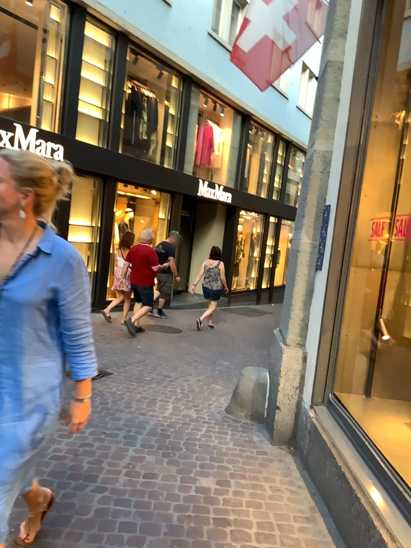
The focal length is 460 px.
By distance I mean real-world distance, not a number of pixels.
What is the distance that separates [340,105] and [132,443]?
261 centimetres

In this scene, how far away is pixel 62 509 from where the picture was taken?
2234 mm

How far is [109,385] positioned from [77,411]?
8.91 ft

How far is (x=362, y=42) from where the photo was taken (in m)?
2.87

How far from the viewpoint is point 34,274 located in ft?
4.78

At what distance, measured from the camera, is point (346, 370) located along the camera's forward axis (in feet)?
9.84

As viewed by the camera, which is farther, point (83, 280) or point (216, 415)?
point (216, 415)

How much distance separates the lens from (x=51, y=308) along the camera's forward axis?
59.5 inches

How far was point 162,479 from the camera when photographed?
2.60m

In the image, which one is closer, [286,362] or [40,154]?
[40,154]

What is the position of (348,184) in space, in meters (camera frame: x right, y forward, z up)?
(0.92, 2.90, 0.54)

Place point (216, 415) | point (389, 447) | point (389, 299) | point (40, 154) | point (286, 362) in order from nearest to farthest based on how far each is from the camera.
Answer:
point (40, 154) → point (389, 447) → point (389, 299) → point (286, 362) → point (216, 415)

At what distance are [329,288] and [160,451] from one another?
153cm

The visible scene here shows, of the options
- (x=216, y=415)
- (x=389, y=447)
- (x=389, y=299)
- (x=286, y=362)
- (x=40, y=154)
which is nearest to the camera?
(x=40, y=154)

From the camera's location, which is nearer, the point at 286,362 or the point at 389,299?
the point at 389,299

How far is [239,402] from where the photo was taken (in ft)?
12.6

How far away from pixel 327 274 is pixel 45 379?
2022mm

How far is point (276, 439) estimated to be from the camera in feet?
10.7

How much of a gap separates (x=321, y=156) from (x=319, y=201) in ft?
1.10

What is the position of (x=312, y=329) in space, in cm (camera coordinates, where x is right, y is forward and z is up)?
(77, 324, -44)

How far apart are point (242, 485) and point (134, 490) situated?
613 millimetres

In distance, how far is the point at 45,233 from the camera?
1.56 meters

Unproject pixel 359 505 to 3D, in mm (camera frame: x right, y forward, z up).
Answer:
(685, 2014, -1049)
